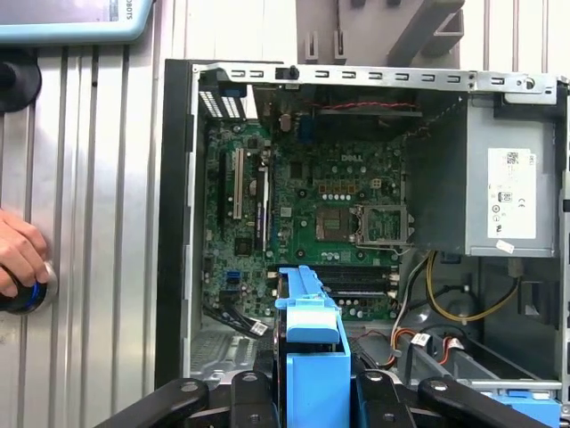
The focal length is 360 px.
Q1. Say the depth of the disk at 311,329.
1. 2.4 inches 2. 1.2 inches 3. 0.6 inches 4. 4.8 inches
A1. 4

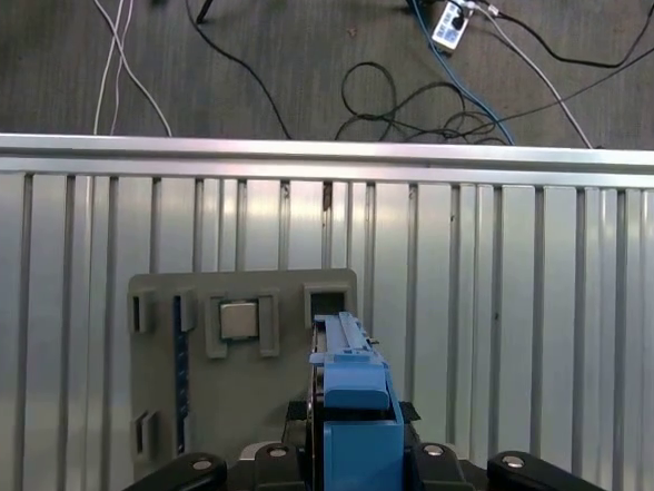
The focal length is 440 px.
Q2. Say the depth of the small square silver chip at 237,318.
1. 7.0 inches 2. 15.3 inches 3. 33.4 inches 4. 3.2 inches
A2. 2

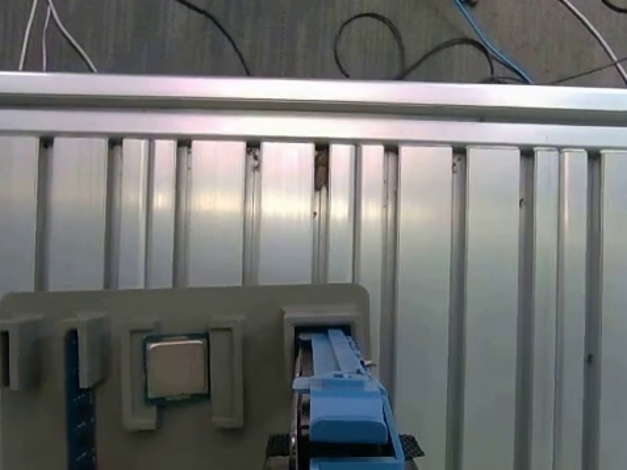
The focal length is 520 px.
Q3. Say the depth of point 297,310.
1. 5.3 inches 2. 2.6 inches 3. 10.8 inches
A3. 3

